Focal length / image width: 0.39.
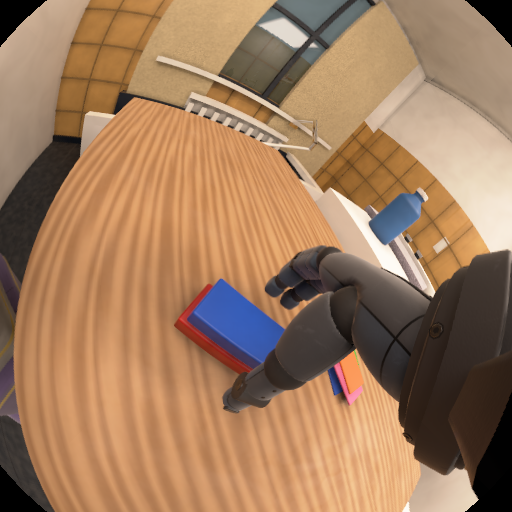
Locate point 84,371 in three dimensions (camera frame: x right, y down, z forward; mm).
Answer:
(-117, 79, 83)

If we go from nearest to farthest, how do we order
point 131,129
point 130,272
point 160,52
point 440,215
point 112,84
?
1. point 130,272
2. point 131,129
3. point 160,52
4. point 112,84
5. point 440,215

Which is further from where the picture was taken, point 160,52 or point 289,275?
point 160,52

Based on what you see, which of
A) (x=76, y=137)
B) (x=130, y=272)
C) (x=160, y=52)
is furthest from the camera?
(x=76, y=137)

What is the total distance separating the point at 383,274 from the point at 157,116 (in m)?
0.516

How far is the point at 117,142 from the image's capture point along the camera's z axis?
0.737 ft

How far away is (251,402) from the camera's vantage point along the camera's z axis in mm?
86

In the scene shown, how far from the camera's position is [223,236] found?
23.9 cm

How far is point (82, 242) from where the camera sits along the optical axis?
13.0 centimetres

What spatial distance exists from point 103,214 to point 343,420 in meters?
0.354

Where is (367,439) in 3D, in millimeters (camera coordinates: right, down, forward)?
(153, 252, 159)

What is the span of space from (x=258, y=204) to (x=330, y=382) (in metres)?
0.290

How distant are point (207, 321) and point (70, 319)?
0.108m

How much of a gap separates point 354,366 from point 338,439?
0.099 m

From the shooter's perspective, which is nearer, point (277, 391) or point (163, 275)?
point (277, 391)

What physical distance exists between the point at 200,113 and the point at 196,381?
5.625 ft

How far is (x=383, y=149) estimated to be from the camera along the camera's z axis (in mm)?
1800

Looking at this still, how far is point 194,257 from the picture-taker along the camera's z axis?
0.197 meters

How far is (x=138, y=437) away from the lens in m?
0.077

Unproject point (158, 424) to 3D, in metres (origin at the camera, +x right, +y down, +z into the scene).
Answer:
(-0.067, 0.117, 0.091)

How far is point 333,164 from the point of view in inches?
88.39

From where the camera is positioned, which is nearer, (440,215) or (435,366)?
(435,366)

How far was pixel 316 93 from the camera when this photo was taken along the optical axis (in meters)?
1.335
